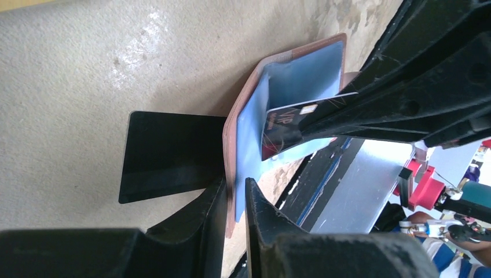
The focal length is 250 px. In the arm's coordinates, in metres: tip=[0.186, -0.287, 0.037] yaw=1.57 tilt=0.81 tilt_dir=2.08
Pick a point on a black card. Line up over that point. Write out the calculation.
Black card: at (172, 164)
Where the gripper would land: (206, 160)
Error right in the picture ≈ -0.024 m
Error up in the picture ≈ 0.007 m
Picture right, in the arm's axes = (cos(yaw), sin(yaw)) = (cos(1.57), sin(1.57)) = (0.001, 1.000)
Picture up, in the arm's axes = (-sin(yaw), cos(yaw)) = (-1.000, 0.001)
Move = error right · picture right + error up · picture up = -0.024 · (0.001, 1.000) + 0.007 · (-1.000, 0.001) = (-0.007, -0.024) m
New position = tip + move = (0.186, -0.287) + (-0.007, -0.024) = (0.179, -0.311) m
Length of the move = √((-0.007)² + (-0.024)²) = 0.025 m
Lined up to begin with (within 0.02 m)? 0.025 ≥ 0.02, so no
